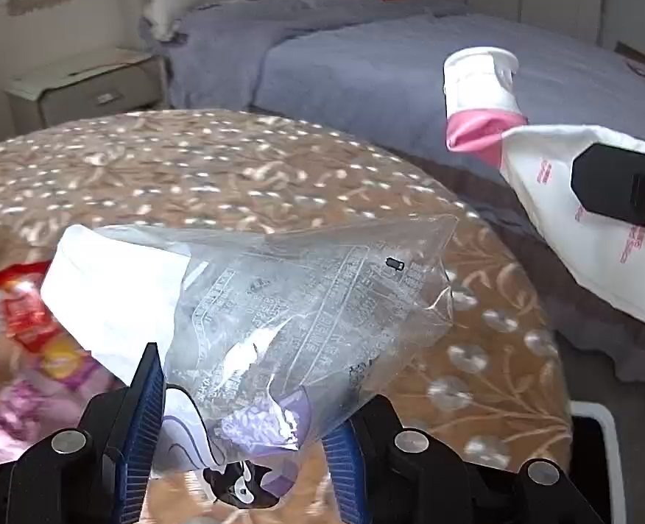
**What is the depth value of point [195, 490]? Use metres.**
Approx. 0.192 meters.

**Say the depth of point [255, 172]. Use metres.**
Approx. 0.444 meters.

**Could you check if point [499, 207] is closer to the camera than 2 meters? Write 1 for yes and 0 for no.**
1

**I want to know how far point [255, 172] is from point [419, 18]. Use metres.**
Approx. 1.631 meters.

